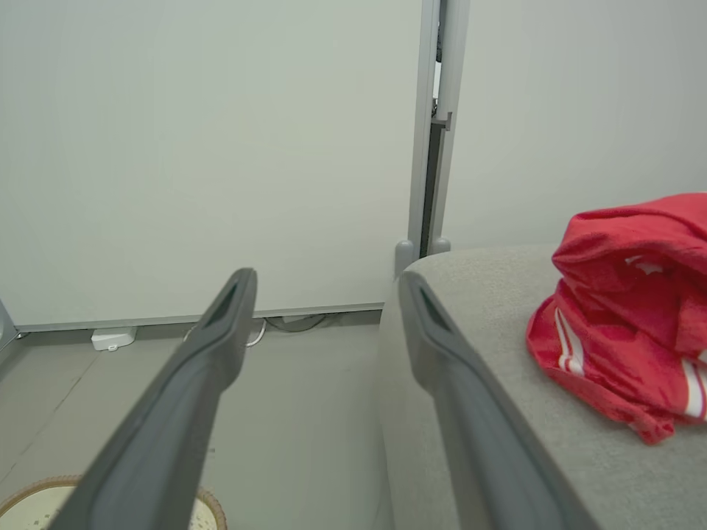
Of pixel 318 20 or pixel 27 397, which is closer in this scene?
pixel 318 20

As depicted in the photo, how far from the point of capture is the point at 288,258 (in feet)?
2.56

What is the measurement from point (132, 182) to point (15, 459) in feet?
1.79

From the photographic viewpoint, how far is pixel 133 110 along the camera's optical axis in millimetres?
602

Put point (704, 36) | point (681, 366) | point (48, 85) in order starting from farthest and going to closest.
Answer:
1. point (704, 36)
2. point (48, 85)
3. point (681, 366)

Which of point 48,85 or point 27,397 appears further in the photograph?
point 27,397

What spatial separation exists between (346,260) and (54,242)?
0.62 meters

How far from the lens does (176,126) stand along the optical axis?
0.62 meters

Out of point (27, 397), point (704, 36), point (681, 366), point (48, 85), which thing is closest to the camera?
point (681, 366)

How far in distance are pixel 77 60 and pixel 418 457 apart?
2.519 feet

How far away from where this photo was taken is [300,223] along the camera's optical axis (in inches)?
29.23

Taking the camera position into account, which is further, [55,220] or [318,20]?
[55,220]

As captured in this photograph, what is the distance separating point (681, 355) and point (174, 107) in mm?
732

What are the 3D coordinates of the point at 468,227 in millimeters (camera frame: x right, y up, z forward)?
(246, 81, 794)

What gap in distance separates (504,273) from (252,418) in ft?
1.72

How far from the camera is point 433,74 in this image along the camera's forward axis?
63.6 centimetres

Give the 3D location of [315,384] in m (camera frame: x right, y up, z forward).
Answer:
(-0.081, -0.250, 0.748)

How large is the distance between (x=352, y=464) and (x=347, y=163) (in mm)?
540

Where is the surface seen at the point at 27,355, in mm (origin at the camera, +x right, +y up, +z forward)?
(-801, -223, 810)

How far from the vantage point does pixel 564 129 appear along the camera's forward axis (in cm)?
69.7

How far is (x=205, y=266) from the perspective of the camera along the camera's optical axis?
2.513 feet

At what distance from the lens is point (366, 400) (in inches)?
27.99

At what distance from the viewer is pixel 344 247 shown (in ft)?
2.57
